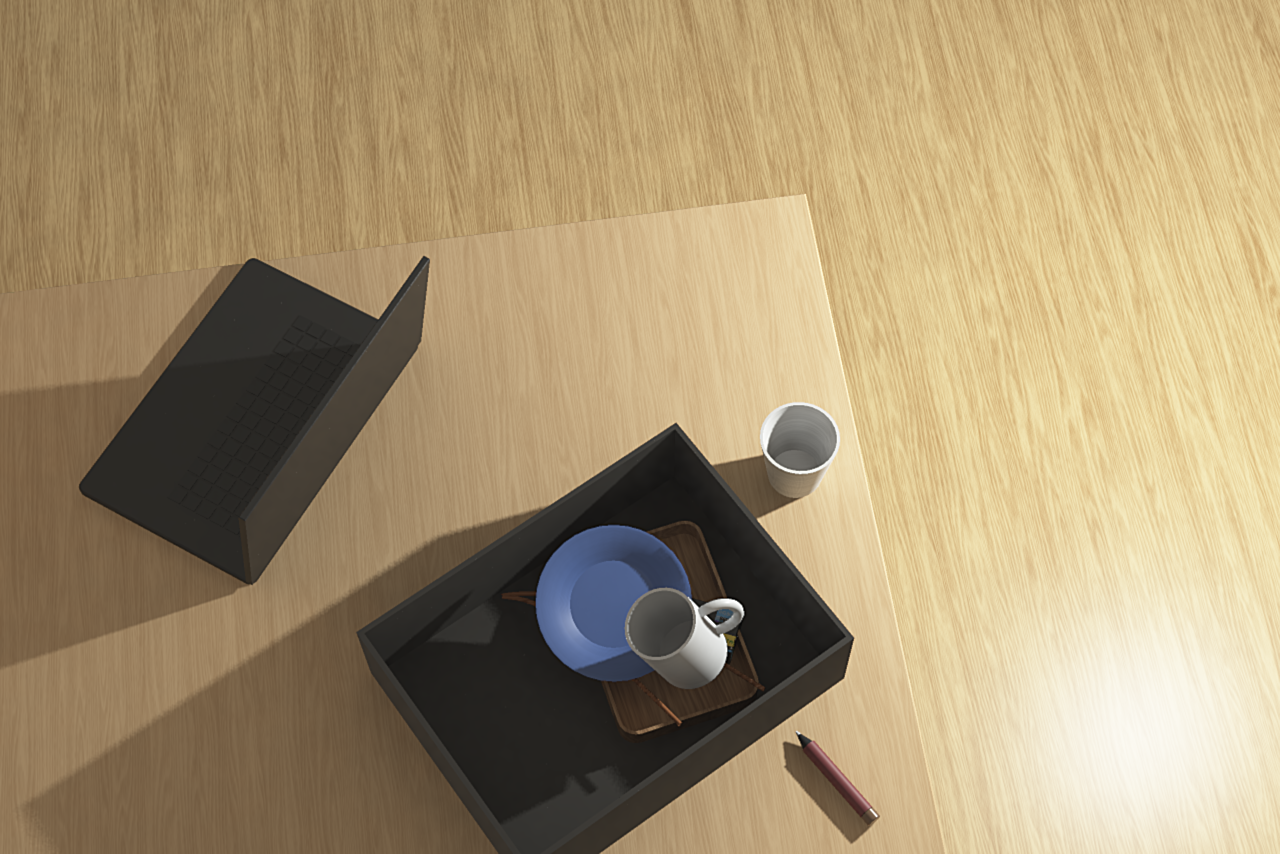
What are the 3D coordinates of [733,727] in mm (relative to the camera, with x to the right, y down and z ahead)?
(92, 297, 2002)

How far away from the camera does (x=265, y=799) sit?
2083 mm

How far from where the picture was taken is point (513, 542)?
6.884 feet

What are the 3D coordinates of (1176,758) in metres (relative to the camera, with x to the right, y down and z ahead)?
(0.731, 0.451, 2.762)

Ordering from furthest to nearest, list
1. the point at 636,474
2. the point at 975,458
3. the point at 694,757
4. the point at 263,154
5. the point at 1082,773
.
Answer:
the point at 263,154 > the point at 975,458 > the point at 1082,773 > the point at 636,474 > the point at 694,757

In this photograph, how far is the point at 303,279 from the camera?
7.748ft

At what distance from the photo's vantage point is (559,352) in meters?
2.316

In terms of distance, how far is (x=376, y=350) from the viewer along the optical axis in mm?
2119

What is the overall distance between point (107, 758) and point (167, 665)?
0.375ft

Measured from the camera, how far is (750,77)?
3.277m

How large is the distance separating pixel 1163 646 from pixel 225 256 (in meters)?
1.514

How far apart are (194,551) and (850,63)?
1.549 metres

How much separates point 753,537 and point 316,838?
54.3 centimetres

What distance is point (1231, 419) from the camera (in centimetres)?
299.4

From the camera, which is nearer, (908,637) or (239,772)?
(239,772)

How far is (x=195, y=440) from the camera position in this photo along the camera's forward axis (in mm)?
2255
